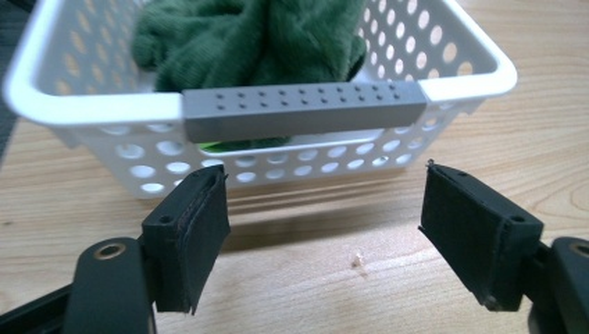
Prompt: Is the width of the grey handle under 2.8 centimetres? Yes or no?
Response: Yes

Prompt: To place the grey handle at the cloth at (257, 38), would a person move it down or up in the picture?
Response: Up

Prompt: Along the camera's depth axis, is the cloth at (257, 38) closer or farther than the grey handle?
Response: Farther

